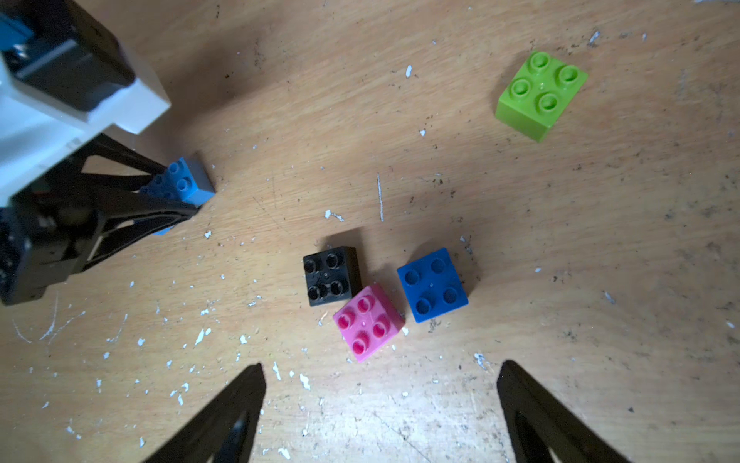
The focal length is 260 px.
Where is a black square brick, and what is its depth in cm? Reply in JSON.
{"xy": [331, 276], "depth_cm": 16.7}
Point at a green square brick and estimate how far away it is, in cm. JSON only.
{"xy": [541, 93], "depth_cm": 14.0}
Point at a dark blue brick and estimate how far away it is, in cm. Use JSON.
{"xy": [432, 285], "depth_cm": 14.7}
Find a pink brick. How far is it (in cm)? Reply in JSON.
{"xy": [367, 323], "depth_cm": 15.7}
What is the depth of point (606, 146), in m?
0.145
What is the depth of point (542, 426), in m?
0.074
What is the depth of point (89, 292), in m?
0.270
